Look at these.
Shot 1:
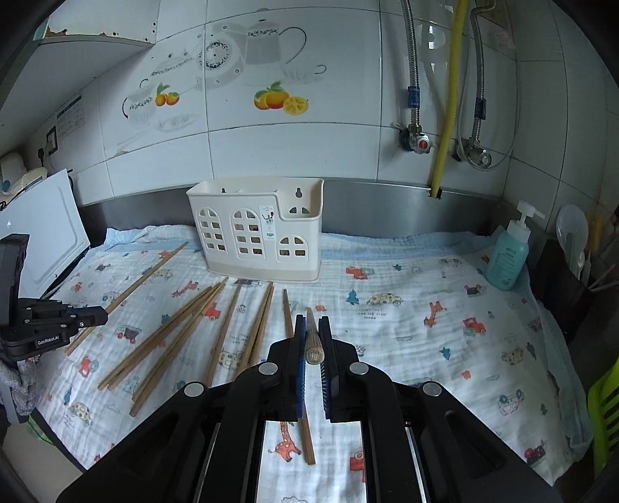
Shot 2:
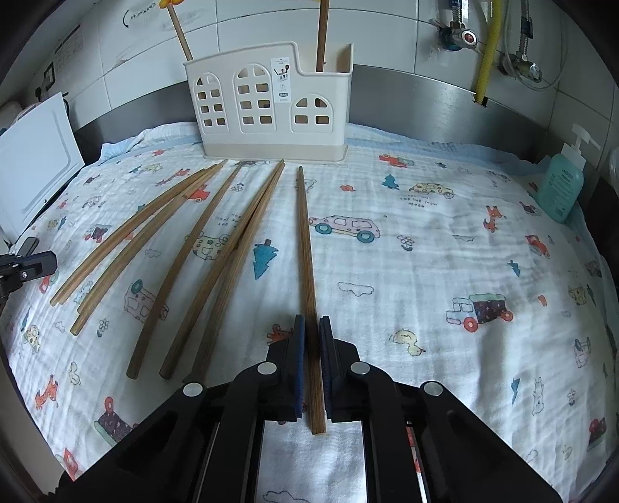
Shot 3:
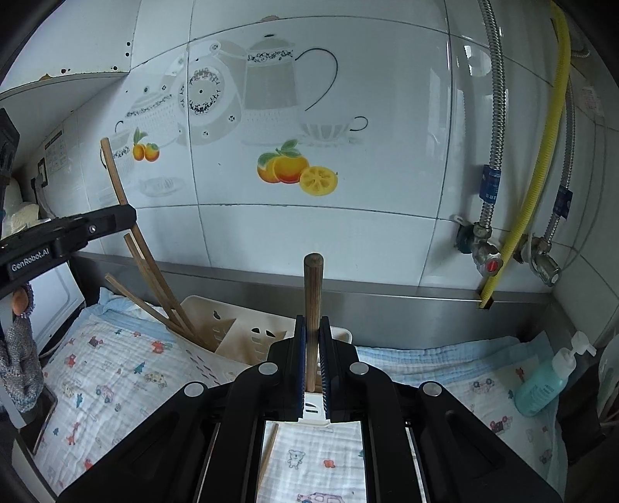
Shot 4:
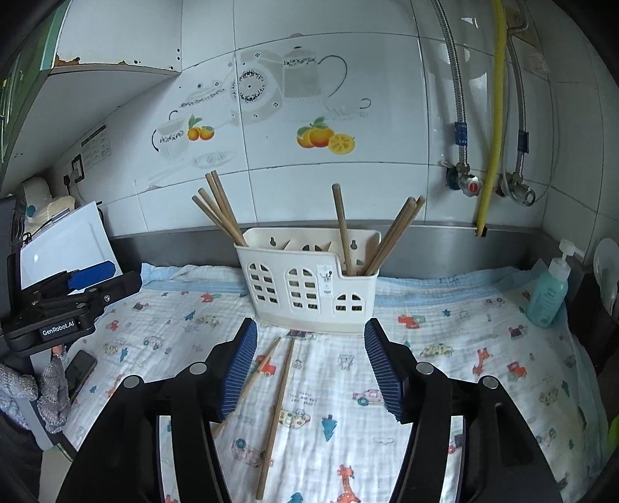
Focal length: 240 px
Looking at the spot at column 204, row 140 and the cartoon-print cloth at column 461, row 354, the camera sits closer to the cartoon-print cloth at column 461, row 354.
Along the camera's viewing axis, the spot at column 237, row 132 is 38.0 cm out.
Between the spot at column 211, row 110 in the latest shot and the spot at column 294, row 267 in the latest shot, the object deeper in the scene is the spot at column 211, row 110 in the latest shot.
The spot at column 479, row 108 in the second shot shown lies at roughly 25.8 cm from the camera.
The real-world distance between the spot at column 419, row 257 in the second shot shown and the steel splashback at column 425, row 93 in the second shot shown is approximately 30.6 cm.
